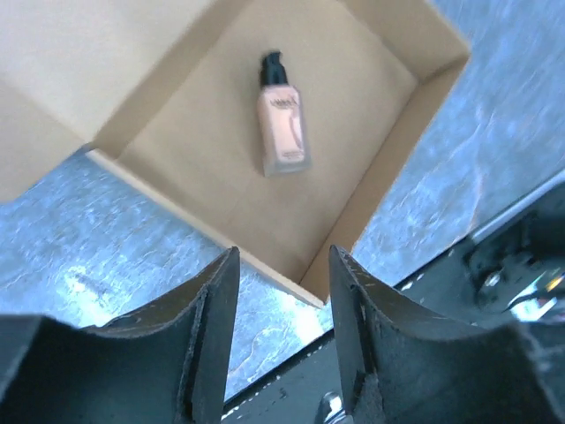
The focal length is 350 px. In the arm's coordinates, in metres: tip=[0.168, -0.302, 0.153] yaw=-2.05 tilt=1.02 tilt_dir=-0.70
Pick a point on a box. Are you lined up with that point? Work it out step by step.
Box: pixel (150, 81)
Where the gripper would land if it went straight down: (227, 253)
Offset right in the image ≈ -0.061 m
Offset up in the image ≈ 0.109 m
Image right, in the arm's axes = (cos(yaw), sin(yaw)) = (cos(-2.05), sin(-2.05)) = (-0.461, -0.887)
Image up, in the arm's axes = (-sin(yaw), cos(yaw)) = (0.887, -0.461)
Move = offset right · image right + offset up · image up = -0.061 · (-0.461, -0.887) + 0.109 · (0.887, -0.461) = (0.125, 0.004) m
Target = tip + move = (0.168, -0.302) + (0.125, 0.004) = (0.293, -0.298) m
Distance to move = √(0.125² + 0.004²) = 0.125 m
Lined up (within 0.02 m)? 0.125 ≥ 0.02, so no
